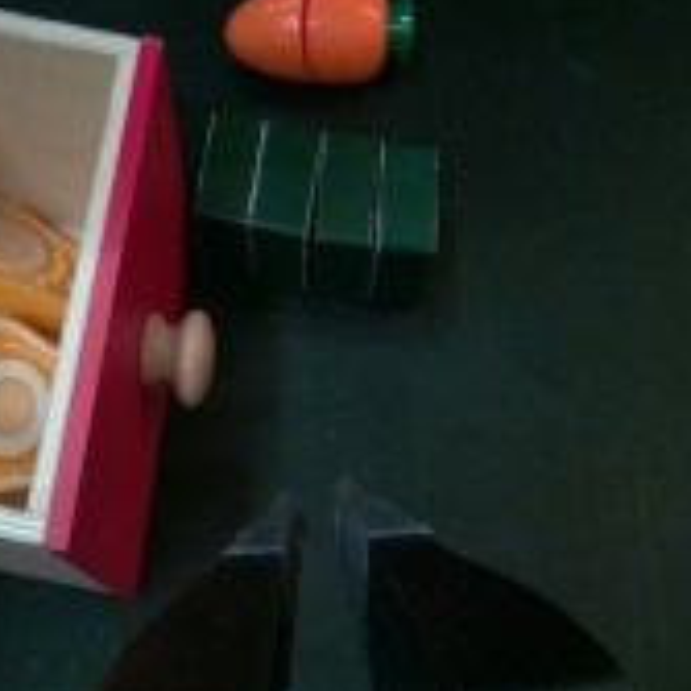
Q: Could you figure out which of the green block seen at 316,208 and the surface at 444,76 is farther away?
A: the surface at 444,76
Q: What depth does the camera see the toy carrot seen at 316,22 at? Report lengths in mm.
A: 273 millimetres
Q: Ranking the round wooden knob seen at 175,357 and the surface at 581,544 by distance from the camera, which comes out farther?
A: the surface at 581,544
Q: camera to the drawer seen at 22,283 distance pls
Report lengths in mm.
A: 210 millimetres
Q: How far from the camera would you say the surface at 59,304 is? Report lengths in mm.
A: 214 millimetres
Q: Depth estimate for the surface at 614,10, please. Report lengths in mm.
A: 318 millimetres
